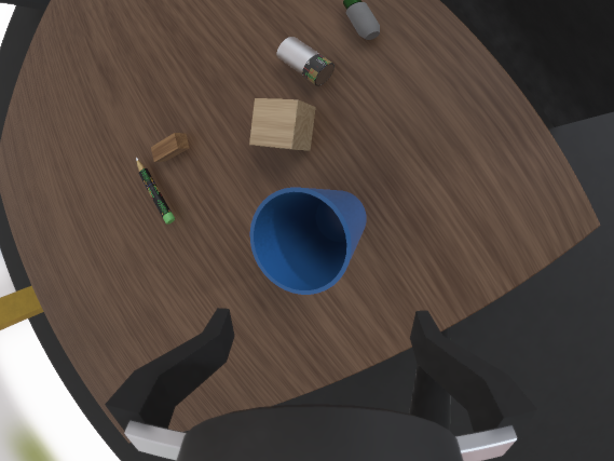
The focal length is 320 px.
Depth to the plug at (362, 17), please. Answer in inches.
9 inches

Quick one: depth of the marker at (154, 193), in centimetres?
37 centimetres

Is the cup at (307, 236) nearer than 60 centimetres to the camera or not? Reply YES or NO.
YES

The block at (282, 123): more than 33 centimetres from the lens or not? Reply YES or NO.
NO

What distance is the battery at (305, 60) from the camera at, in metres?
0.25 metres

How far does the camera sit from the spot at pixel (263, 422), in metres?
0.05 metres

